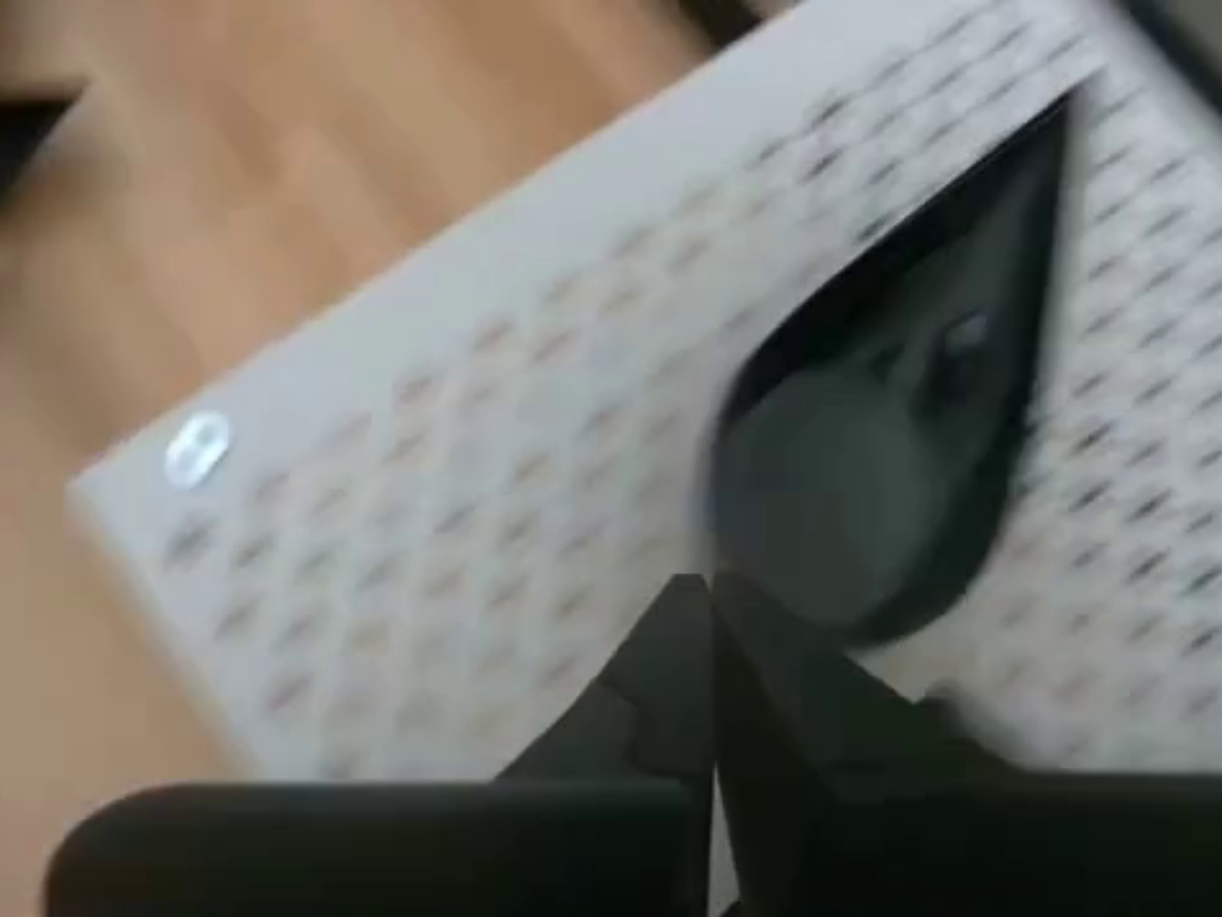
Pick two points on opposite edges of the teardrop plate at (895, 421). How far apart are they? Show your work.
Physical span ~ 4.7 cm
Edge pixels: (785, 322), (1031, 395)
Apparent span = sqrt((1031 - 785)**2 + (395 - 322)**2) = 257 px
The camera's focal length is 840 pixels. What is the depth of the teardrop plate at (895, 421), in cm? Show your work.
Depth = focal length * physical span / apparent span = 840 * 4.7 / 257 = 15.4 cm
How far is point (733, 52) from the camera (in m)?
0.163
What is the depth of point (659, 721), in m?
0.066
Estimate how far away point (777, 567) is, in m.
0.142
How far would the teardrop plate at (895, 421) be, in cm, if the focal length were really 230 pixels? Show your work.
Depth = focal length * physical span / apparent span = 230 * 4.7 / 257 = 4.2 cm
